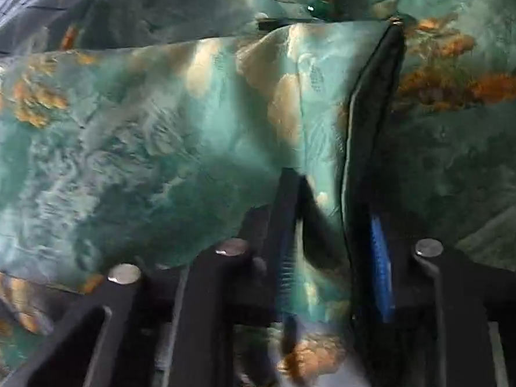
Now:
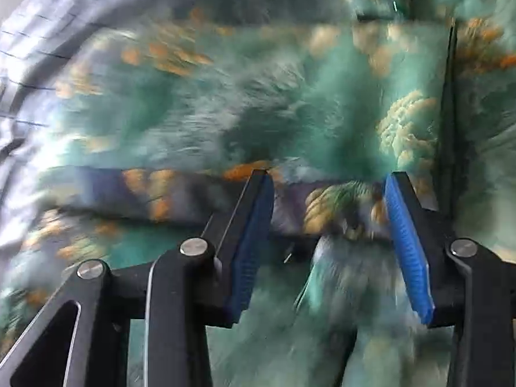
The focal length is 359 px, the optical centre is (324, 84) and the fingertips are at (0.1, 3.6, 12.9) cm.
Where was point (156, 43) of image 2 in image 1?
[20, 81]
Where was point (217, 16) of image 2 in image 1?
[90, 37]
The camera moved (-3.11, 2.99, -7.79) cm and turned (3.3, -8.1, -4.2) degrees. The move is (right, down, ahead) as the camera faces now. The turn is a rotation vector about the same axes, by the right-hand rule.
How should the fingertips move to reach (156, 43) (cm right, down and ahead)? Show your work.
In image 1: (20, 81)
Lens distortion: too large to triangulate
Depth ~ 28.8 cm
Right of the camera ~ -14.7 cm
Down from the camera ~ -3.6 cm
Offset = (right, down, depth) - fingertips = (-14.7, -3.6, 28.8) - (0.1, 3.6, 12.9) = (-14.8, -7.2, 15.9) cm
Between the fingers? no
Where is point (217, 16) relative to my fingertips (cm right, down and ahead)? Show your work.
In image 1: (90, 37)
Lens distortion: too large to triangulate
Depth ~ 30.1 cm
Right of the camera ~ -9.4 cm
Down from the camera ~ -6.0 cm
Offset = (right, down, depth) - fingertips = (-9.4, -6.0, 30.1) - (0.1, 3.6, 12.9) = (-9.5, -9.6, 17.2) cm
Between the fingers? no
